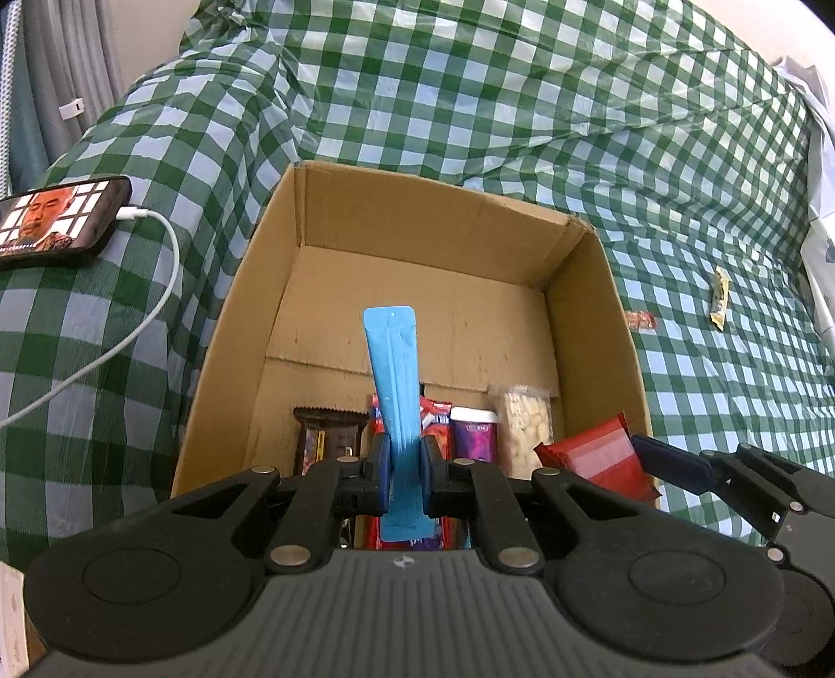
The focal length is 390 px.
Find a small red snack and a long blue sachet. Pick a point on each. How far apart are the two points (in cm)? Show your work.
Small red snack: at (640, 318), depth ~ 43.9 cm
Long blue sachet: at (393, 375), depth ~ 16.6 cm
Offset in the image plane ~ 31.4 cm
Depth offset = 43.9 - 16.6 = 27.3 cm
Straight-line distance = sqrt(offset in the image plane**2 + depth offset**2) = sqrt(31.4**2 + 27.3**2) = 41.6 cm
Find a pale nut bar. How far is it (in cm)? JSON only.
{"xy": [525, 430], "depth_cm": 28.9}
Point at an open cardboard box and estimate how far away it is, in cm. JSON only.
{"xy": [590, 323], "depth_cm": 31.4}
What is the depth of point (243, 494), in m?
0.08
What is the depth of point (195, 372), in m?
0.31
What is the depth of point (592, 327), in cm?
31.1
